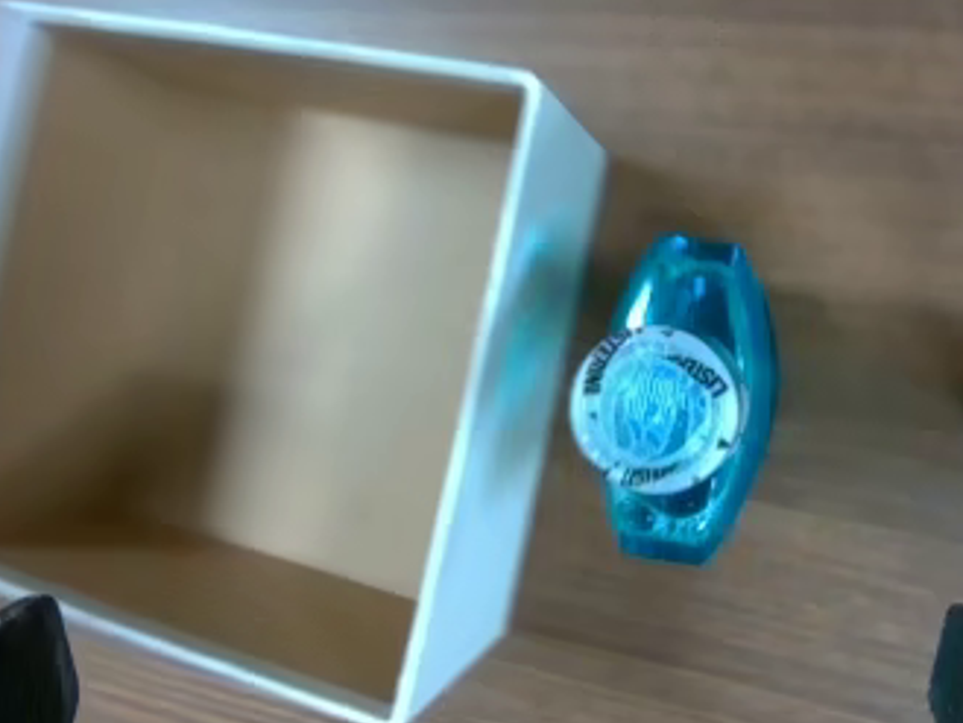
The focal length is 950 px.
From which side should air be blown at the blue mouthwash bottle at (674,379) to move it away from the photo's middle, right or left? left
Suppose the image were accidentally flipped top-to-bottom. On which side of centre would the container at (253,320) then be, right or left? left
